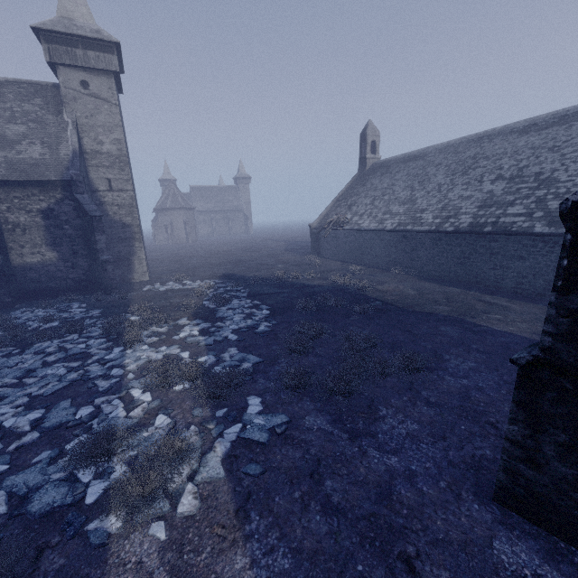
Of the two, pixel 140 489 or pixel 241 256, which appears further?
pixel 241 256

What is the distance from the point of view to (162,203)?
192 feet

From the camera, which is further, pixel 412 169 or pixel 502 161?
pixel 412 169

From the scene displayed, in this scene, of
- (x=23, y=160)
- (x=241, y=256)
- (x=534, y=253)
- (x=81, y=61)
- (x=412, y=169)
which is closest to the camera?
(x=534, y=253)

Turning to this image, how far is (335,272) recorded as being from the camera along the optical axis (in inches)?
833

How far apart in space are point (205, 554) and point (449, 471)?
149 inches

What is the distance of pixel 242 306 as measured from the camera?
13828mm

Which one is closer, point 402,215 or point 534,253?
point 534,253

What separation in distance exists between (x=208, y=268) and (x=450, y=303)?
64.6ft

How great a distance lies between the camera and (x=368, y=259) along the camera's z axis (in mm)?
23047

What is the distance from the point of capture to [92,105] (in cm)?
1866

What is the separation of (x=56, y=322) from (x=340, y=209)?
929 inches

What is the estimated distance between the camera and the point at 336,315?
12078 mm

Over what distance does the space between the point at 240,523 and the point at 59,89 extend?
2597 centimetres

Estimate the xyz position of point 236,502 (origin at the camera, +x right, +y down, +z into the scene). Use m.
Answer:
(-0.79, 3.19, 4.32)

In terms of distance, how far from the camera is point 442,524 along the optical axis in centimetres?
387

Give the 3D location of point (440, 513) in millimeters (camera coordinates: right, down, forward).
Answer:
(2098, 3112, 4008)

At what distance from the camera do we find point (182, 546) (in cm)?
377

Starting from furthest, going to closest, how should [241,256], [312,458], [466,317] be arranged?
[241,256], [466,317], [312,458]

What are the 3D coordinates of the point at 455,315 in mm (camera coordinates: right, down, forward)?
(6536, 1045, 11336)

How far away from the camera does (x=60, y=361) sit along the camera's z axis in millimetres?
9172

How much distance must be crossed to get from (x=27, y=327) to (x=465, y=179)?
963 inches

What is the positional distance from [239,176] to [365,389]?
79653 millimetres
